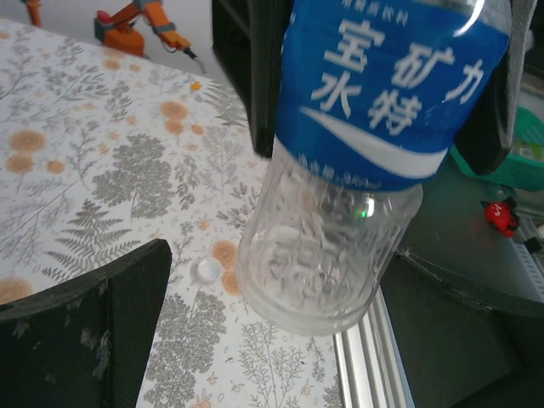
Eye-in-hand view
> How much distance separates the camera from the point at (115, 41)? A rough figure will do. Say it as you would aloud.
sixty-seven centimetres
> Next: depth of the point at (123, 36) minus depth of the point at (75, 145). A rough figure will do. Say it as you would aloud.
twenty centimetres
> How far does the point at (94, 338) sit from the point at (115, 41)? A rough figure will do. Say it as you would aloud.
seventy-three centimetres
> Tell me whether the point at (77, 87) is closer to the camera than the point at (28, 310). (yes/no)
no
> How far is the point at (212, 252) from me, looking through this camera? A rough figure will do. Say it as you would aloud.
forty-four centimetres
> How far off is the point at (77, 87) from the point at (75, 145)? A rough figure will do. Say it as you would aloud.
thirteen centimetres
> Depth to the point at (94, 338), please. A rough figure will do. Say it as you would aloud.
nine centimetres
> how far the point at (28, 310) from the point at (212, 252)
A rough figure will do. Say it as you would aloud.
thirty-seven centimetres
